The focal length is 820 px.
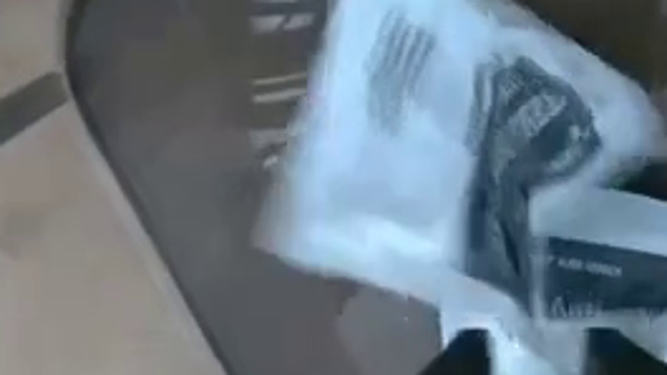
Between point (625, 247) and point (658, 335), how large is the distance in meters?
0.02

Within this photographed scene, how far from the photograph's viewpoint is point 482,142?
0.380 feet

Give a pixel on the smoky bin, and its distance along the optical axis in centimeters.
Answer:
[147,106], 13.5 centimeters

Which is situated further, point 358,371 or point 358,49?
point 358,371

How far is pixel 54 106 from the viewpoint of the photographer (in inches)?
5.41

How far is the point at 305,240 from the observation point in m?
0.12

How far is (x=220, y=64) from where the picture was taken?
0.13 meters

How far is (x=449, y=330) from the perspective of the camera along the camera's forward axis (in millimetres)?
124

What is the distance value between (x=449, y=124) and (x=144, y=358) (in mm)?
77

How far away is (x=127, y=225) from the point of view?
0.14 m

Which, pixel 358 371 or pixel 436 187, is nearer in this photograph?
pixel 436 187

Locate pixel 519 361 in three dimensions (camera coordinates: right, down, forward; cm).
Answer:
(2.9, 2.7, 12.4)

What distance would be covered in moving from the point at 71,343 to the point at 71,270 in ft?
0.05

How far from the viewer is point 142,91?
0.440 ft

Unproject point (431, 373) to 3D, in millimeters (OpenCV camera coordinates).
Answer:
(11, 20, 88)

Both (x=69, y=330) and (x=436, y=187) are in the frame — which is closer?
(x=436, y=187)

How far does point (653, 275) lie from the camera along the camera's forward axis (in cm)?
11.9

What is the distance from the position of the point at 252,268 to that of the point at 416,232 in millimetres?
38
